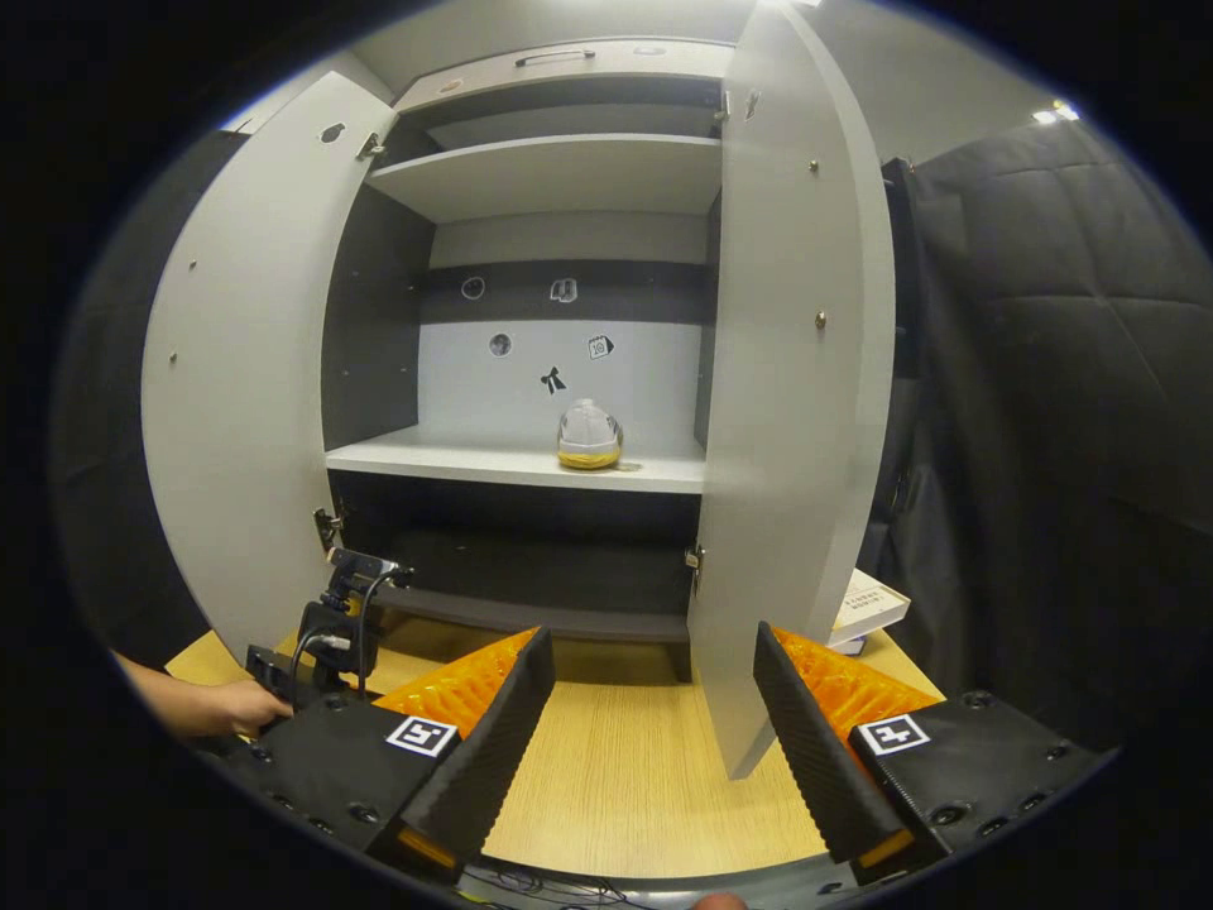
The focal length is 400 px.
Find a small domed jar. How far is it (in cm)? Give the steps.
Position in the image: (589, 436)
Endpoints: (558, 432), (622, 437)
Apparent span = √((622 - 558)² + (437 - 432)²) = 64 px
Actual span ≈ 6.6 cm
Distance = focal length · actual span / apparent span = 400 · 6.6 / 64 = 41.2 cm
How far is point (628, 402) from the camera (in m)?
0.644
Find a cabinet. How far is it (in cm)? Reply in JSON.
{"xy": [552, 177], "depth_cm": 41.6}
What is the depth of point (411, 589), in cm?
42.6
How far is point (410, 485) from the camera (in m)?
0.586
